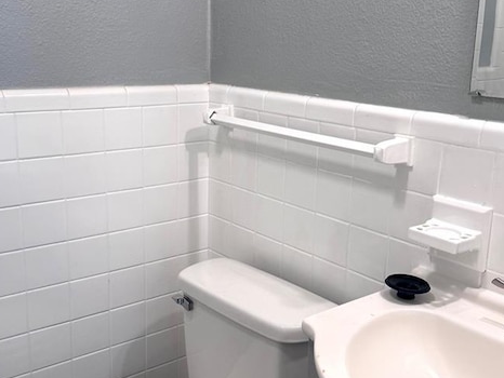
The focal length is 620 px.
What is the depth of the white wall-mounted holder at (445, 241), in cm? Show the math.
Opposite edges: (408, 230), (487, 253)
Real size: about 15.7 cm
Size in pixels = sqrt((487 - 408)^2 + (253 - 230)^2) = 82 px
Distance from the camera = focal length * real size / size in pixels = 620 * 15.7 / 82 = 118.7 cm
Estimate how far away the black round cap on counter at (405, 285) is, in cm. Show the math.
Opposite edges: (384, 281), (430, 292)
Real size: about 9.0 cm
Size in pixels = sqrt((430 - 384)^2 + (292 - 281)^2) = 47 px
Distance from the camera = focal length * real size / size in pixels = 620 * 9.0 / 47 = 118.7 cm
